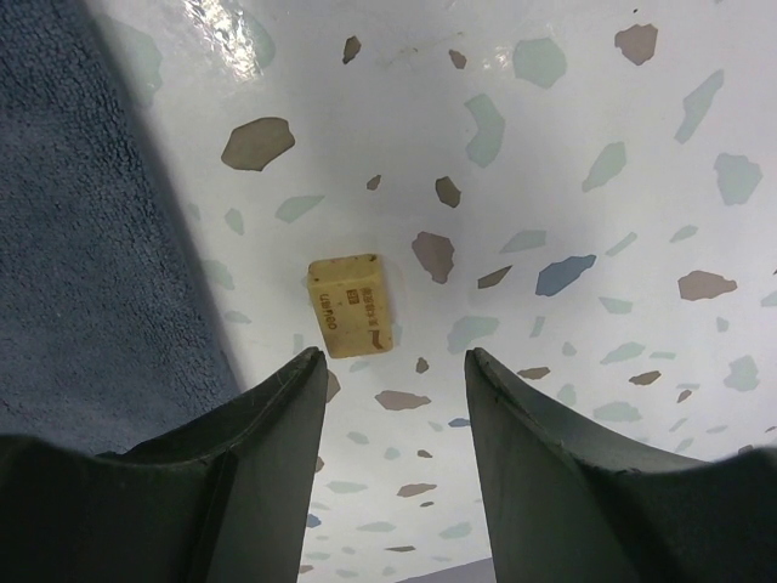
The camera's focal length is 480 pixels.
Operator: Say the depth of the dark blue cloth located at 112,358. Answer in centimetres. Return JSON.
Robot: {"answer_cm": 15.6}
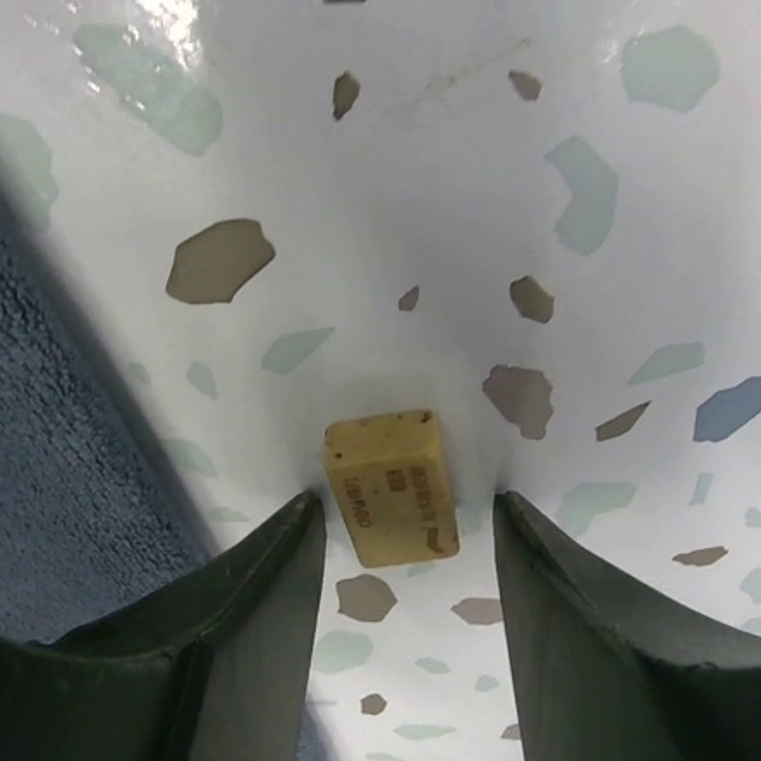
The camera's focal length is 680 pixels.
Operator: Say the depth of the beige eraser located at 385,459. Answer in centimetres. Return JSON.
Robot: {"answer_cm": 12.5}
